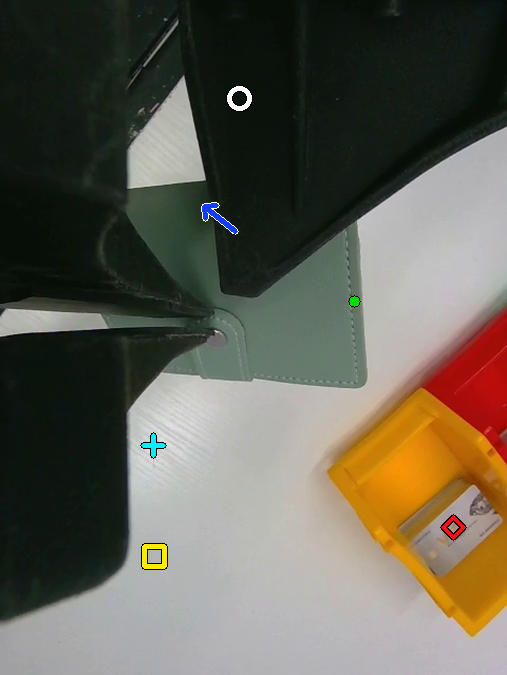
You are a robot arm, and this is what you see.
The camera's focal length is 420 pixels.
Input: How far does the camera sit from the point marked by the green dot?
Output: 13.5 centimeters
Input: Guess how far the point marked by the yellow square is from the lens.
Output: 39.2 centimeters
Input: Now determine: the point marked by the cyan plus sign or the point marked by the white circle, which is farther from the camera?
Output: the point marked by the cyan plus sign
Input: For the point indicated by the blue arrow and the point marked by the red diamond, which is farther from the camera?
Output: the point marked by the red diamond
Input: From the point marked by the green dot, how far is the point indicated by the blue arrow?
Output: 5.8 centimeters
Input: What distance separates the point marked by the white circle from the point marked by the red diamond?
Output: 44.0 centimeters
